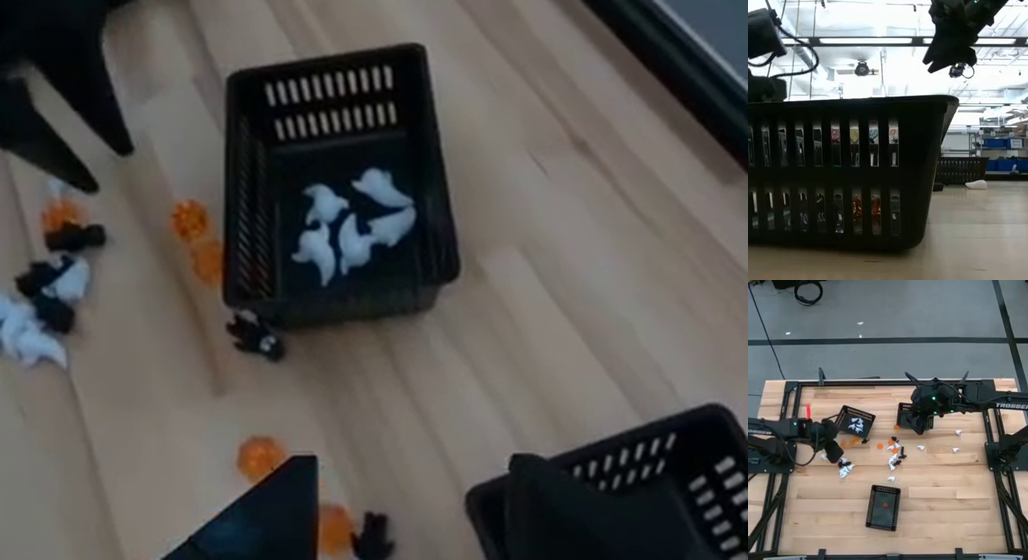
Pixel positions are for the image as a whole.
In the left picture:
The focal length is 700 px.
Q1. teleop check: sideways distance from claw to the white ghosts at (347, 219)?
A1. Left 1.3 centimeters

Q2. How far from the camera would you say the white ghosts at (347, 219) is?
a) 21.0 centimeters b) 39.3 centimeters
A2. b

